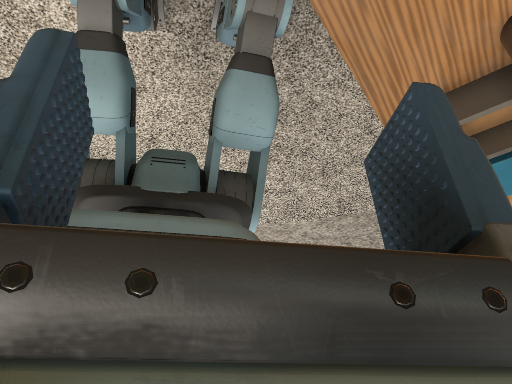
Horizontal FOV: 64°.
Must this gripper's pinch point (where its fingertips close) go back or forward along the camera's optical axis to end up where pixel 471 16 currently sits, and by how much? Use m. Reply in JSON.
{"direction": "forward", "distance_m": 0.449}

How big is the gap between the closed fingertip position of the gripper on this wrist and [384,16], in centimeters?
53.0

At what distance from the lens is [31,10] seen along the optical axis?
54.13 inches

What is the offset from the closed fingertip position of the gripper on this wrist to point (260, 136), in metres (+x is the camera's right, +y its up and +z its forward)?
(0.013, 0.093, 0.749)

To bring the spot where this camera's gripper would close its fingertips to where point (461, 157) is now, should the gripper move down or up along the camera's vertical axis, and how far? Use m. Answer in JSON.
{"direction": "down", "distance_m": 0.018}

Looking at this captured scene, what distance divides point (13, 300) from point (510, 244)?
3.70 inches

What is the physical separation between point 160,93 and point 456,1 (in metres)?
1.311

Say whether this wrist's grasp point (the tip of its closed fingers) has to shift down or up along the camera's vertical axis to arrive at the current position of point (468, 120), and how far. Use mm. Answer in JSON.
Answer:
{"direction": "up", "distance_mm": 87}

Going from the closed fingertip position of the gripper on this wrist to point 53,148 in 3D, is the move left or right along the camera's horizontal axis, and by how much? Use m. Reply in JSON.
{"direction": "left", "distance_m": 0.044}

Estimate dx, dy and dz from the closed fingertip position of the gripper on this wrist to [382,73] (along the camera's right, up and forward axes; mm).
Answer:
(206, 163, 524)

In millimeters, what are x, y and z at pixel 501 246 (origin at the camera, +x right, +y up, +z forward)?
(53, -12, 87)

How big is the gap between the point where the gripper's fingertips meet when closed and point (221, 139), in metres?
0.761

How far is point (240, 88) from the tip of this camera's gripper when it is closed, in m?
0.746

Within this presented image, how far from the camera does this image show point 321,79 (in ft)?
5.404

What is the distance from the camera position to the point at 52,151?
0.309 feet

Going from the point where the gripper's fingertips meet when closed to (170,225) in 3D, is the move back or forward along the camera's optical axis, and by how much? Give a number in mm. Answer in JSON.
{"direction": "forward", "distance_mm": 475}

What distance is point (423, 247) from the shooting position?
0.109m

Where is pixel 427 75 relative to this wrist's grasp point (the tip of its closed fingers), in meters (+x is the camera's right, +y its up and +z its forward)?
(0.281, 0.162, 0.530)

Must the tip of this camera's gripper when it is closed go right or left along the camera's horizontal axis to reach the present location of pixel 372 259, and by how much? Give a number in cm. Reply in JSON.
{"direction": "right", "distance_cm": 2.4}

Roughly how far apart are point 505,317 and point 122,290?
2.53 inches
